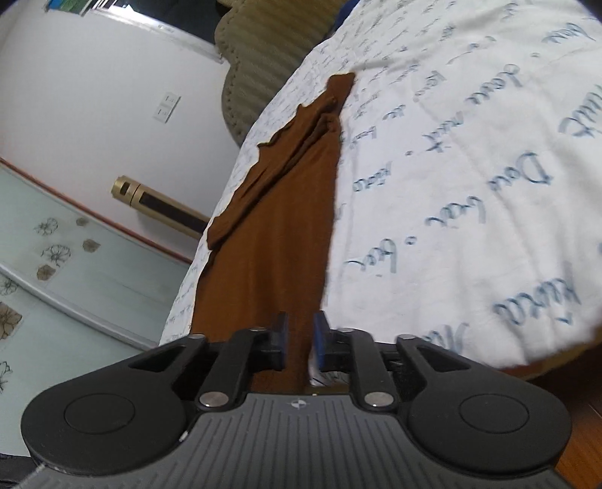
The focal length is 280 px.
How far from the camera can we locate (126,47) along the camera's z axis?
1.07m

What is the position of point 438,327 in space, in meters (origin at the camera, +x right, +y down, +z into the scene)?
(0.064, 0.034, 0.113)

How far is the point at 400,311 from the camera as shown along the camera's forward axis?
138 mm

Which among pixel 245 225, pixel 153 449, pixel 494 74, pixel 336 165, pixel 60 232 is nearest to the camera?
pixel 153 449

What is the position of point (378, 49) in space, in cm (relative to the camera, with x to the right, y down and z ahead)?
(12.3, -31.1, 33.5)

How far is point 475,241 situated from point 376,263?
0.225ft

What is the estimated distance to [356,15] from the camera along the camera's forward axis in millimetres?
567

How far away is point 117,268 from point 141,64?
1156mm

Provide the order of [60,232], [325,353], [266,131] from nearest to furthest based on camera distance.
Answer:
[325,353] < [266,131] < [60,232]

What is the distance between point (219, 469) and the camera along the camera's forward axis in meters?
0.04

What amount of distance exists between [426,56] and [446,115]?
0.402 feet

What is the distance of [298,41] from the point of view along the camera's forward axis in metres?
1.27

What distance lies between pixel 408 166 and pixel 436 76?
0.10m

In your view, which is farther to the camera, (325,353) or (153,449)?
(325,353)

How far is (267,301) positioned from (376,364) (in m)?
0.21

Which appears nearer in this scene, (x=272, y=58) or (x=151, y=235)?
(x=272, y=58)

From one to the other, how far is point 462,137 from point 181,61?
165.4 cm

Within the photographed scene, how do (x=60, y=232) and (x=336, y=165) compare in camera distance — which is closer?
(x=336, y=165)

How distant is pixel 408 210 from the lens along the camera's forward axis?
0.16 m

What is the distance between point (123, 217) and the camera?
1.46 m

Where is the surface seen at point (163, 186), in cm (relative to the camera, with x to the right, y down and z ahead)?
(-77.6, -38.3, 146.6)

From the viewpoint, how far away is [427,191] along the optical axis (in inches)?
6.13

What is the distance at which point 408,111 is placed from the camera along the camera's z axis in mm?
209
